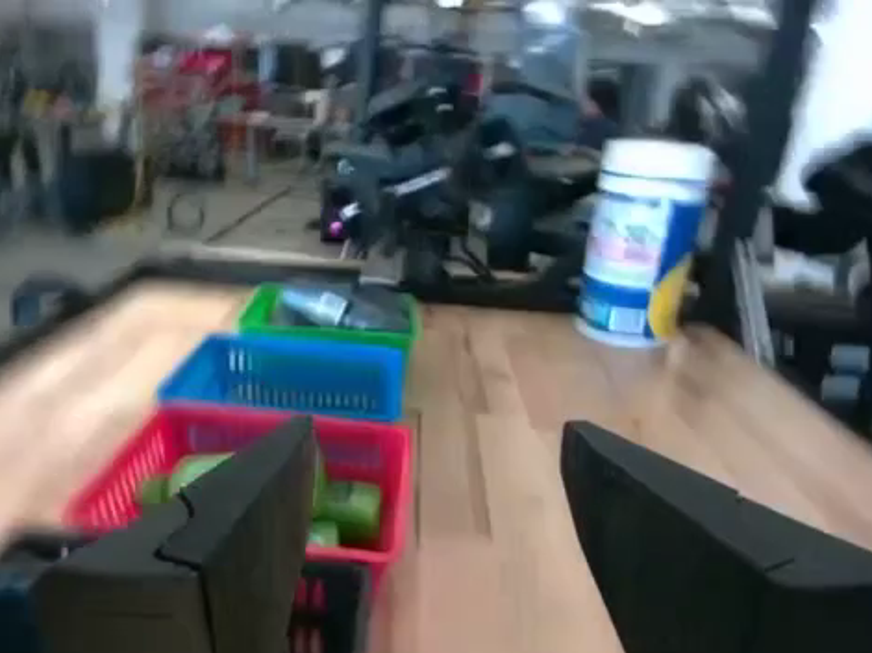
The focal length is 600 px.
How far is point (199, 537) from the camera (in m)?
0.064
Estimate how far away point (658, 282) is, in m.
0.623
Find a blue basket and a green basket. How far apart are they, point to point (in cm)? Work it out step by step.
Blue basket: at (258, 370), depth: about 46.4 cm
Green basket: at (258, 311), depth: about 53.5 cm
Gap across the image: about 5.1 cm
Depth gap = 53.5 - 46.4 = 7.1 cm
Total distance = sqrt(gap across the image^2 + depth gap^2) = sqrt(5.1^2 + 7.1^2) = 8.7 cm
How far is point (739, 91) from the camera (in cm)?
65.8
